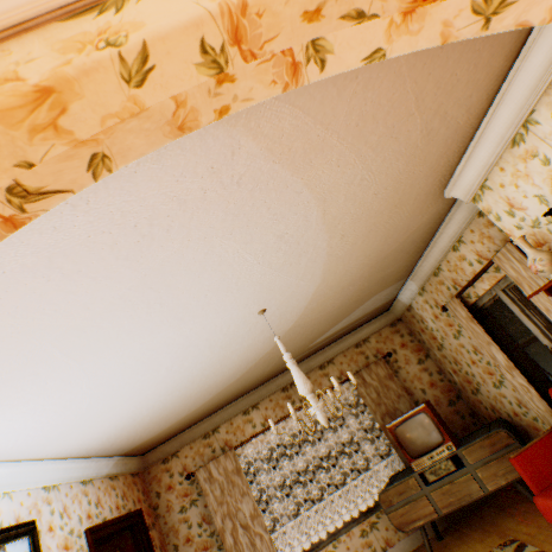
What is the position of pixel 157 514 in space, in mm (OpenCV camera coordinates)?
(-2004, 3949, 6630)

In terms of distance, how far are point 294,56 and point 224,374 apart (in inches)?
188

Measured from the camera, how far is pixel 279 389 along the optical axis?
7.29 metres

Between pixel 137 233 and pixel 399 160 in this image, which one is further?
pixel 399 160

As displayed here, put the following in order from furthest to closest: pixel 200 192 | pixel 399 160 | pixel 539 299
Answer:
pixel 539 299
pixel 399 160
pixel 200 192

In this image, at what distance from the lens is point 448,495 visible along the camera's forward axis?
545 centimetres

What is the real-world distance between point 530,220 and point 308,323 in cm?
291

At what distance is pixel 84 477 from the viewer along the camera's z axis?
4978 millimetres

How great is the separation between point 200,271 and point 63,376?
1.36 m

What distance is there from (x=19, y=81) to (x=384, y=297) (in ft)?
20.6

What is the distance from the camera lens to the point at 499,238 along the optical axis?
4.08m

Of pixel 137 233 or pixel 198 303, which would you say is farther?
pixel 198 303

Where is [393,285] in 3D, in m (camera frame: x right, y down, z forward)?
(1.84, 0.12, 6.13)

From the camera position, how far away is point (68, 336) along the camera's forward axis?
2.42 m

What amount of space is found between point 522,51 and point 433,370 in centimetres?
596

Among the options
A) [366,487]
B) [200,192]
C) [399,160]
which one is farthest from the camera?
[366,487]

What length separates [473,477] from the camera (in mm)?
5338

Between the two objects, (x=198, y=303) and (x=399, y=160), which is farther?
(x=198, y=303)

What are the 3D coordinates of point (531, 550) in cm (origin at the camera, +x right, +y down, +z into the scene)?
(266, 284, 439)

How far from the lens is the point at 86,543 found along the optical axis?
4.49 metres

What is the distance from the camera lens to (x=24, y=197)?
0.87m

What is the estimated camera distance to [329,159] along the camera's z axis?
228cm

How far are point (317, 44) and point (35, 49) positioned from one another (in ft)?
2.22
